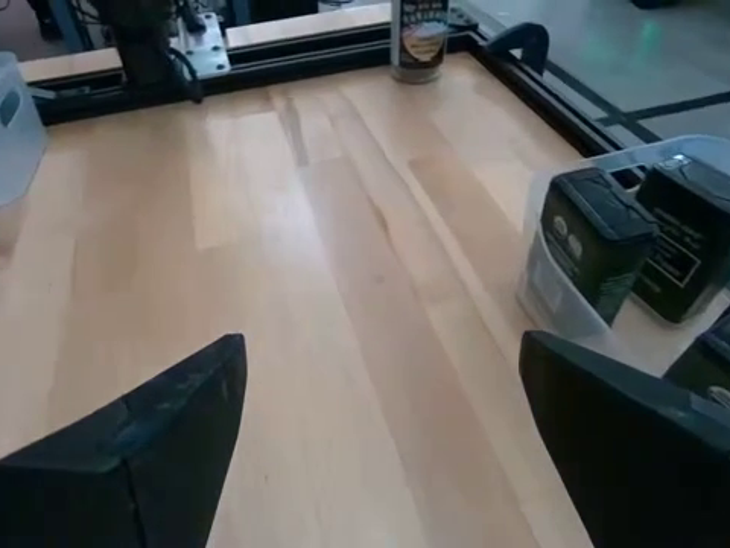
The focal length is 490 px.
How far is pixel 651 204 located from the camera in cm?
29.0

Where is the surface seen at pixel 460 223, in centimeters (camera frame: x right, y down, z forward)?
(7.3, -3.9, 38.5)

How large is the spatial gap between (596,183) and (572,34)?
298.0cm

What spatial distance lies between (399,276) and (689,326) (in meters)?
0.181

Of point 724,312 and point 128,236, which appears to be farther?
point 128,236

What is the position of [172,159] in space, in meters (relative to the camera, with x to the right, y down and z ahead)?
(-0.186, -0.111, 0.464)

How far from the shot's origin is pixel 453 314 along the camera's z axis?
0.324 m

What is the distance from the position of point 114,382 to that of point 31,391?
0.052 meters

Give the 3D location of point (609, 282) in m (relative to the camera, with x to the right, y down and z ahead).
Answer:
(0.127, 0.004, 0.264)

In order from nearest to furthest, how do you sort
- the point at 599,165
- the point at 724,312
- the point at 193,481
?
the point at 193,481
the point at 724,312
the point at 599,165

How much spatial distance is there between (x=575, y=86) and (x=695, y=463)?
2640mm

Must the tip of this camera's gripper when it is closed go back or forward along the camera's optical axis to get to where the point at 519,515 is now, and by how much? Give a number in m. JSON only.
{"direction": "forward", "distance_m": 0.130}

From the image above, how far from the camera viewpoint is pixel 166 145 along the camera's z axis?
18.96 inches

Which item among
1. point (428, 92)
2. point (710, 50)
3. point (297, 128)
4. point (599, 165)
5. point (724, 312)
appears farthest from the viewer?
point (710, 50)

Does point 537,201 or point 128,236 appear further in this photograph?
point 128,236

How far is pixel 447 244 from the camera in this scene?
370 mm

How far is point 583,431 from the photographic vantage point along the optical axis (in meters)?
0.086

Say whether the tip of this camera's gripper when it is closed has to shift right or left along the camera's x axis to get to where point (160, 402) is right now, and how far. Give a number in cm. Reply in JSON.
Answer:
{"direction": "left", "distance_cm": 3.3}

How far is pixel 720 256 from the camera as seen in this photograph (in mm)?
268

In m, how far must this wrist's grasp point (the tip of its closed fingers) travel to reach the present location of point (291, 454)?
0.175

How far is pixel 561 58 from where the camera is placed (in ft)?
8.416

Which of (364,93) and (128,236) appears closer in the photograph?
(128,236)

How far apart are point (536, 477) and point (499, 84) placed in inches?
16.76

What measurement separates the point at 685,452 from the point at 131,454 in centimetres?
6.9

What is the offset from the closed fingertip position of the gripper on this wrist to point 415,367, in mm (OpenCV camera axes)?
(26, 37, 188)

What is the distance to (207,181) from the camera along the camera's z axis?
43.5cm

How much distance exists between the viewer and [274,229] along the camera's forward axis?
1.271 feet
